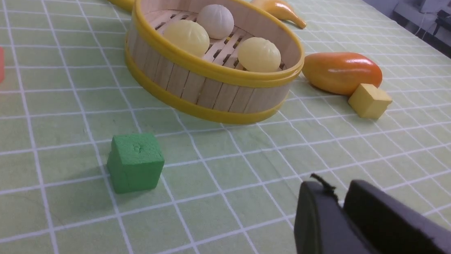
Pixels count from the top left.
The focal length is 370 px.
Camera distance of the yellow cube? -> 48.6 centimetres.
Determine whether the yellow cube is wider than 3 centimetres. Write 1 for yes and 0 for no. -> 1
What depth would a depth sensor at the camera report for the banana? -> 66.4 centimetres.
